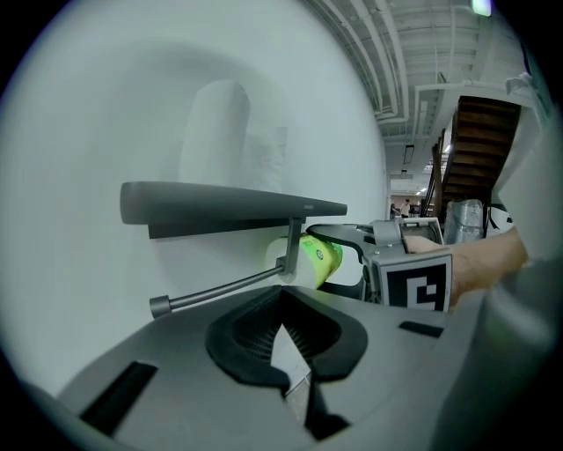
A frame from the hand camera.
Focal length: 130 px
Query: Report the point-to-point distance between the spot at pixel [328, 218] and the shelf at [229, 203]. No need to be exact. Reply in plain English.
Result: ~14 in
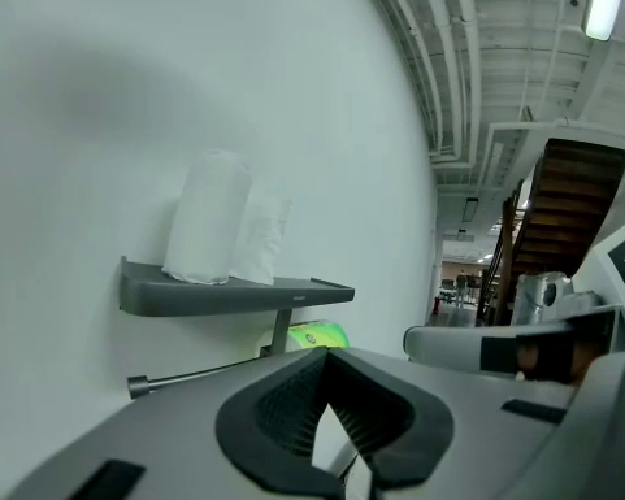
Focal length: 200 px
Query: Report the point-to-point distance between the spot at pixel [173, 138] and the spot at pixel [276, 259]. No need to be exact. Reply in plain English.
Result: ~7 in
